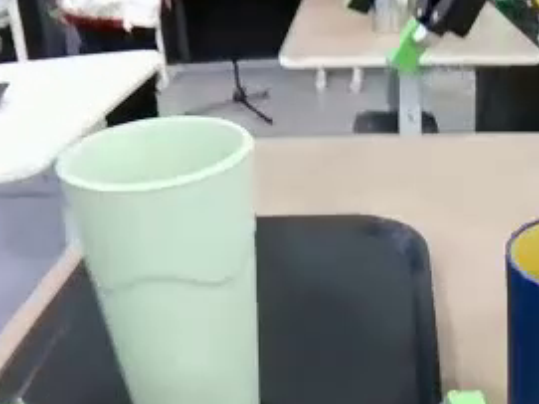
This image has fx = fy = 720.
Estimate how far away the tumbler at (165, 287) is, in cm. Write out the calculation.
True size ≈ 7.4 cm
Edges: (93, 289), (254, 285)
Size in pixels = √((254 − 93)² + (289 − 285)²) = 161 px
Depth = focal length × true size ÷ size in pixels = 720 × 7.4 ÷ 161 = 33.1 cm
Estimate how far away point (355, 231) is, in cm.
57.1
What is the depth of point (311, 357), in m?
0.432
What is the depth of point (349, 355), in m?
0.431
